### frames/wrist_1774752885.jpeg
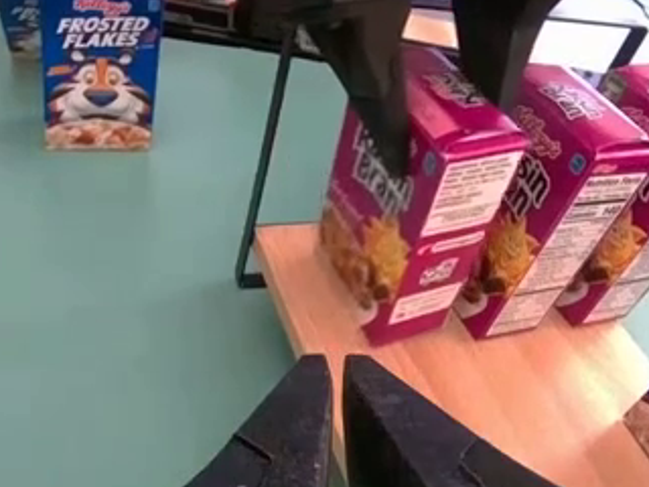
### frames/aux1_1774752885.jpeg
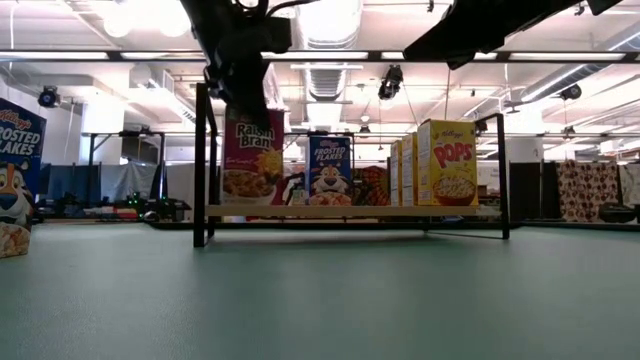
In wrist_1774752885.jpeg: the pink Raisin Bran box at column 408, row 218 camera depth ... 27.8cm.
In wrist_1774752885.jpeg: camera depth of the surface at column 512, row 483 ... 6.4cm.
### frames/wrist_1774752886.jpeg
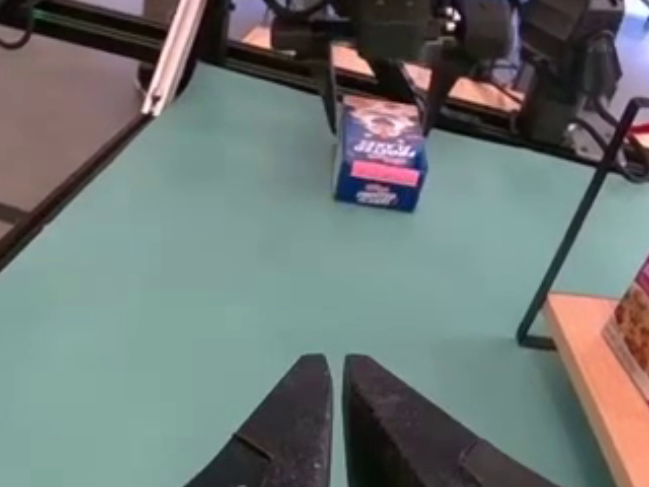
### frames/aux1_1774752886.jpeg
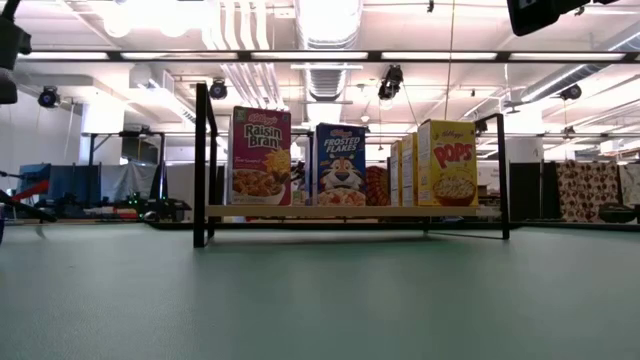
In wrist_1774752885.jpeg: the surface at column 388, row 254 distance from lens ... 29.7cm.
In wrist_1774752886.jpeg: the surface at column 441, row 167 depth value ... 64.3cm.
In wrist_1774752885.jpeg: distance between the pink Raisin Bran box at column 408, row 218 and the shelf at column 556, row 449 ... 13.3cm.
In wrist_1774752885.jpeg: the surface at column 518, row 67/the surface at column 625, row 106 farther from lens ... The surface at column 625, row 106.
